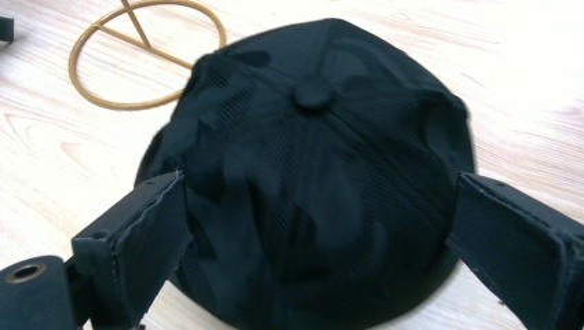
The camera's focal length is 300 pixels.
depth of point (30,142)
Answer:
I'd estimate 26.8 cm.
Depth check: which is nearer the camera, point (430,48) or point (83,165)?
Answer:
It looks like point (83,165) is nearer.
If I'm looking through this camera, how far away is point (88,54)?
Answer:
It's about 32.0 cm away.
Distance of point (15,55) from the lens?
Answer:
Estimated at 32.5 cm.
